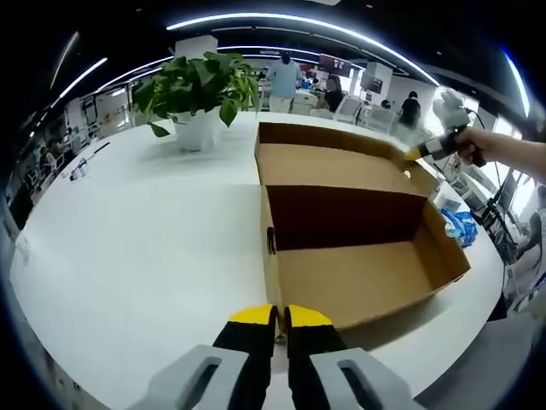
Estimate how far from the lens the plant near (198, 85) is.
28.4 centimeters

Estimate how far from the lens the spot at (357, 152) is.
33.1 centimeters

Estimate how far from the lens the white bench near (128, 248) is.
21.3 centimeters

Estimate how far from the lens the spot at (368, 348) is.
16.1 centimeters

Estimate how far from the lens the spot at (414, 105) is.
203.7 centimeters

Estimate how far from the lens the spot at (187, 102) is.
30.4 centimeters

